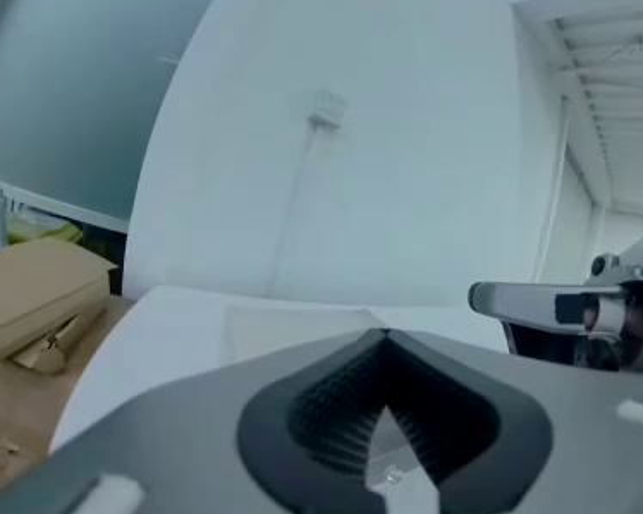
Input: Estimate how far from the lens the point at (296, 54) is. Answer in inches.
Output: 21.1in or so.
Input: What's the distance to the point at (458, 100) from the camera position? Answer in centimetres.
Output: Its depth is about 80.3cm.
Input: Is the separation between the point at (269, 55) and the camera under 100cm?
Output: yes
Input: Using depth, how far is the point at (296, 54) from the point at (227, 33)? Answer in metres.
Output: 0.176m or so.
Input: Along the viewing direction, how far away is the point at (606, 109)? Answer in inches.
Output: That's 53.9in.
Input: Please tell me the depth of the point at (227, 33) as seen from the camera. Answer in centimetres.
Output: Close to 45.6cm.
